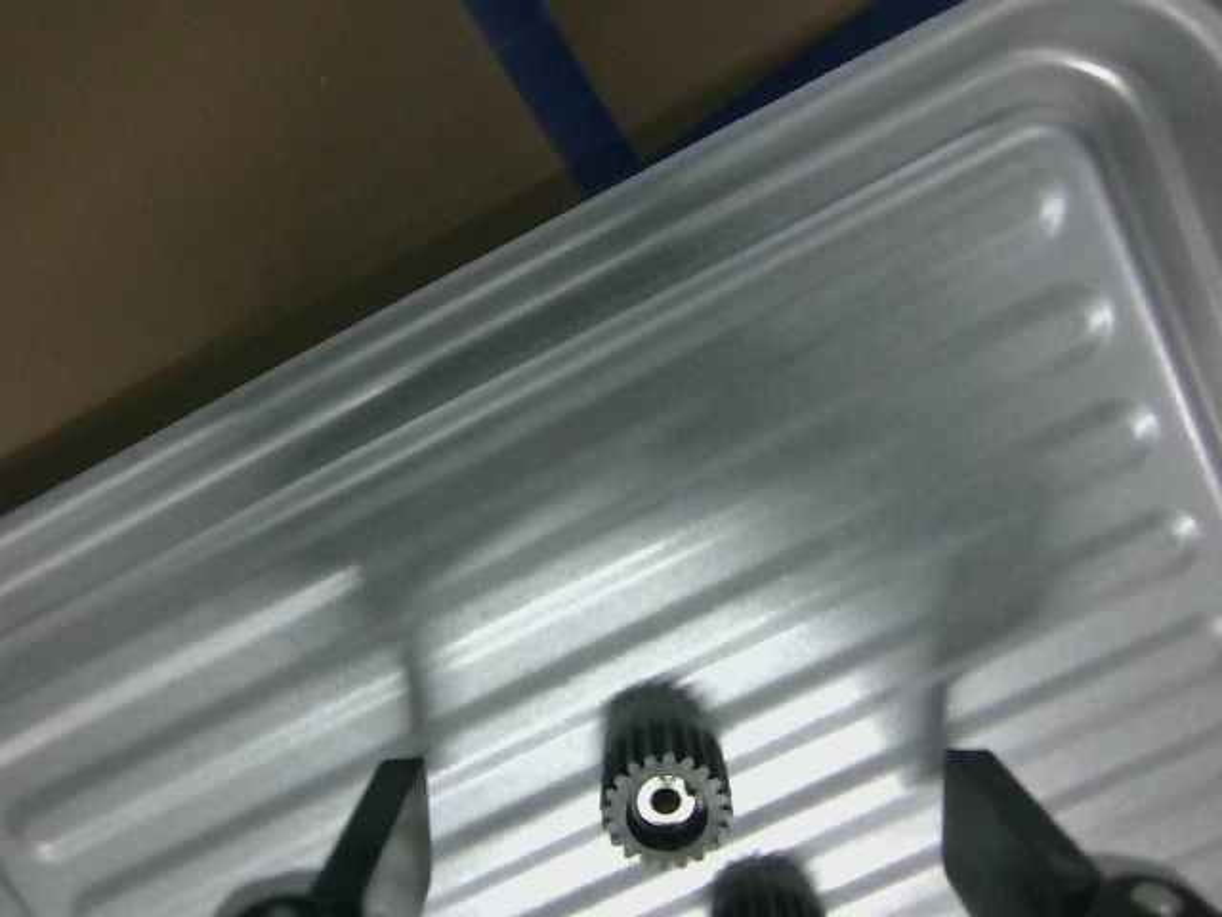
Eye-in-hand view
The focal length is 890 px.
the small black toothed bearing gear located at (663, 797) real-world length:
2.9 cm
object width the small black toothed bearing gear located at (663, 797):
2.1 cm
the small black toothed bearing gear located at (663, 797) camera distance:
15.1 cm
